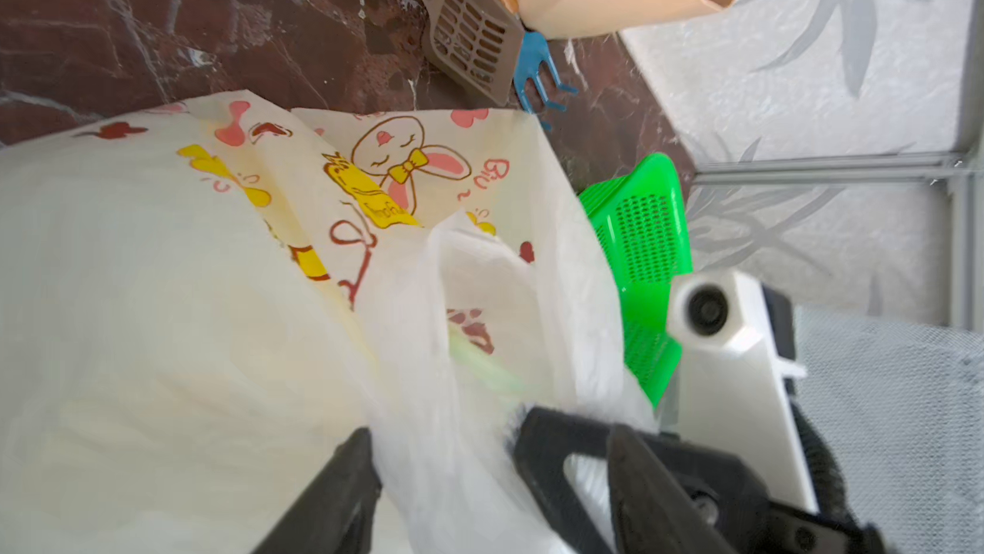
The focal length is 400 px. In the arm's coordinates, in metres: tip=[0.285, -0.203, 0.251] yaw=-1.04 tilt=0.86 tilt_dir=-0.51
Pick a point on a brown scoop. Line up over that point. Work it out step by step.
Brown scoop: pixel (471, 36)
Spot straight below the gripper: (236, 284)
Error right in the image ≈ 0.206 m
Error up in the image ≈ 0.199 m
Image right, in the arm's axes = (cos(yaw), sin(yaw)) = (cos(-1.04), sin(-1.04)) = (0.506, -0.862)
Image up, in the arm's axes = (-sin(yaw), cos(yaw)) = (0.862, 0.506)
Move = error right × image right + error up × image up = 0.206 × (0.506, -0.862) + 0.199 × (0.862, 0.506) = (0.276, -0.077) m
Target = tip + move = (0.285, -0.203) + (0.276, -0.077) = (0.561, -0.280) m
Distance to move = √(0.276² + (-0.077)²) = 0.287 m
Lined up already (within 0.02 m)? 0.287 ≥ 0.02, so no
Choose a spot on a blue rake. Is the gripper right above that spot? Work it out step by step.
Blue rake: pixel (531, 70)
Spot straight below the gripper: (236, 284)
Error right in the image ≈ 0.288 m
Error up in the image ≈ 0.183 m
Image right, in the arm's axes = (cos(yaw), sin(yaw)) = (cos(-1.04), sin(-1.04)) = (0.506, -0.862)
Image up, in the arm's axes = (-sin(yaw), cos(yaw)) = (0.862, 0.506)
Move = error right × image right + error up × image up = 0.288 × (0.506, -0.862) + 0.183 × (0.862, 0.506) = (0.303, -0.156) m
Target = tip + move = (0.285, -0.203) + (0.303, -0.156) = (0.588, -0.359) m
Distance to move = √(0.303² + (-0.156)²) = 0.341 m
Lined up (within 0.02 m)? 0.341 ≥ 0.02, so no
